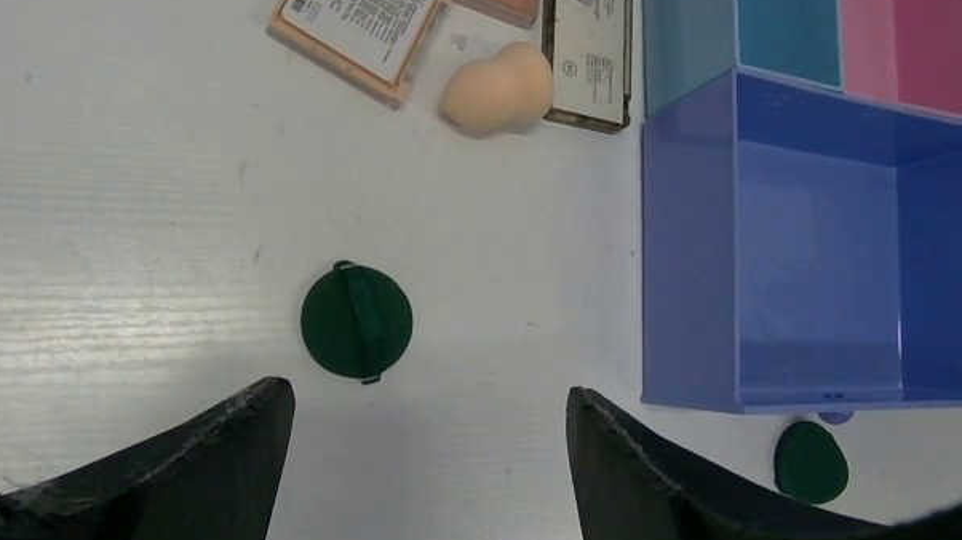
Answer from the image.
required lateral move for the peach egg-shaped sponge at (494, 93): right
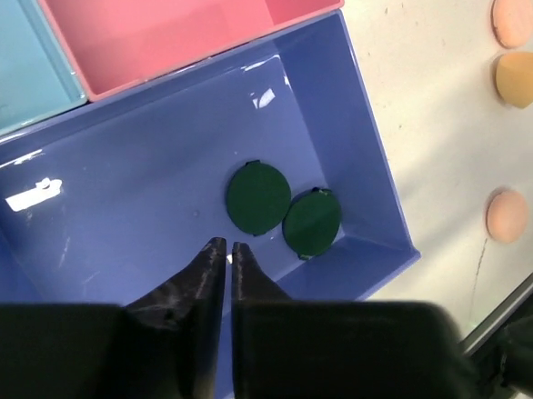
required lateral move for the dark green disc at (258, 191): right
